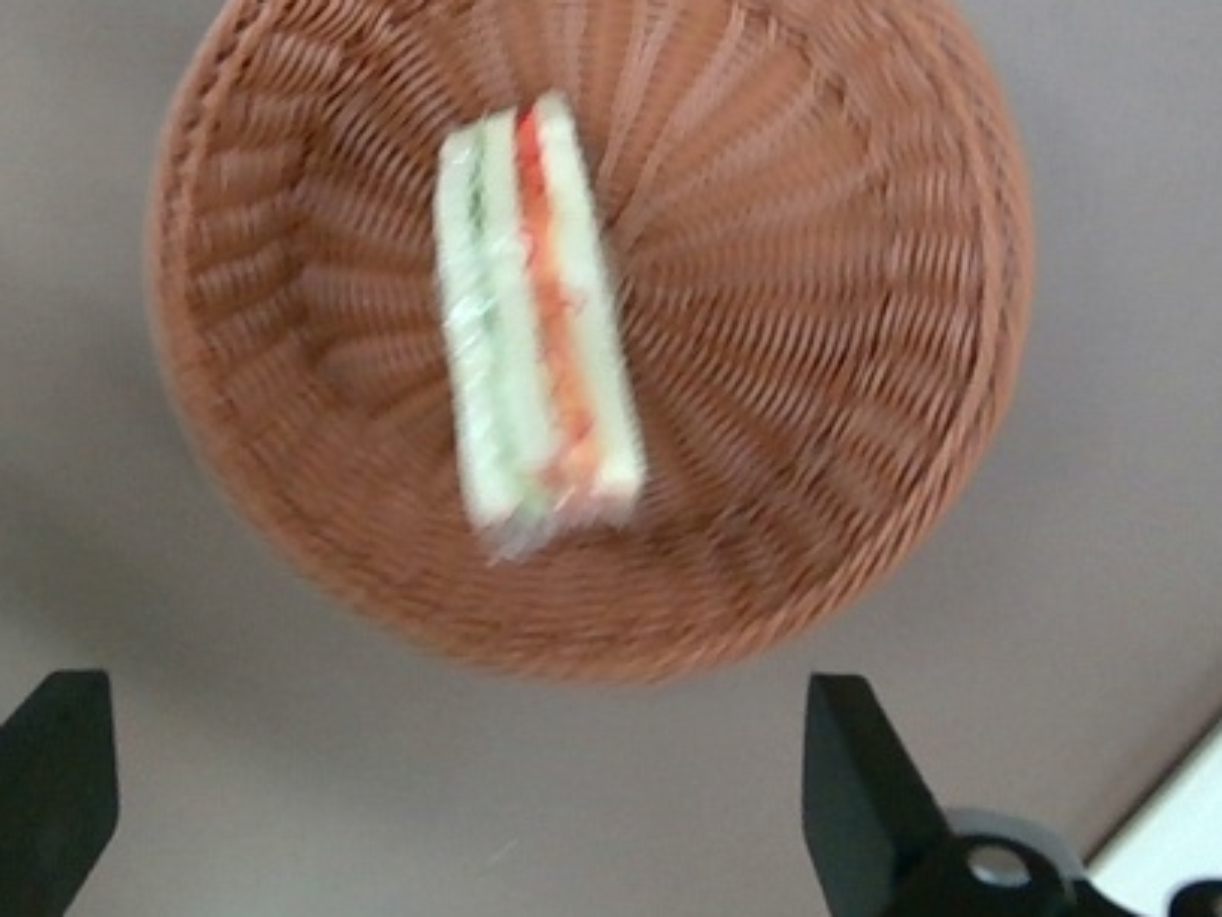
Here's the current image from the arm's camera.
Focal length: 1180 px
To tow the basket at 851,177 closer to the centre of the photo, which side of it should the rope be tied to, left or right?
(A) right (B) left
Answer: B
In a largest-first ranking, would it be wrong to place the basket at 851,177 behind the sandwich?
(A) no (B) yes
Answer: B
If a gripper is opened to exactly fit the sandwich and then used on the basket at 851,177, would the opening be too narrow or too wide?
(A) too wide (B) too narrow
Answer: B
